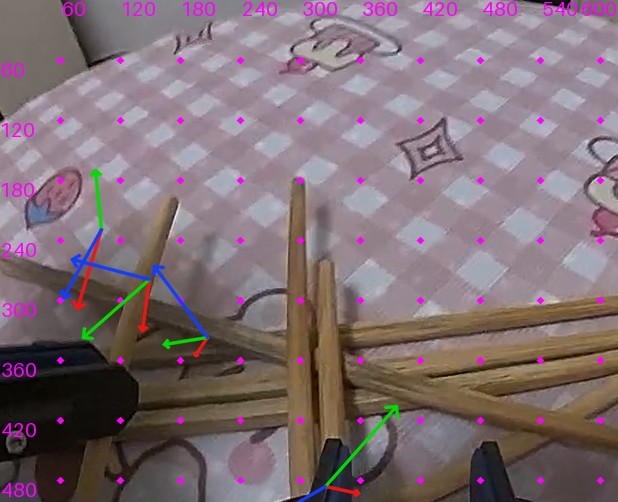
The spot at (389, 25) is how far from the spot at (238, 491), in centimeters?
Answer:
22.0
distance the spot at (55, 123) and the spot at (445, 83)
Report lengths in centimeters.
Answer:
18.2
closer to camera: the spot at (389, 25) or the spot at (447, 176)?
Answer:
spot at (447, 176)
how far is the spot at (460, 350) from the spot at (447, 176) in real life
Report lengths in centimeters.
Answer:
7.0
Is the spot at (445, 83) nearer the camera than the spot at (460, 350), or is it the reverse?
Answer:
spot at (460, 350)
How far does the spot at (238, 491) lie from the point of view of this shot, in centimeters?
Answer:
14.2
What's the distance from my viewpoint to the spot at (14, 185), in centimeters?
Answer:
23.9
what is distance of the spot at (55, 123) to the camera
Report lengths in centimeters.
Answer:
26.3
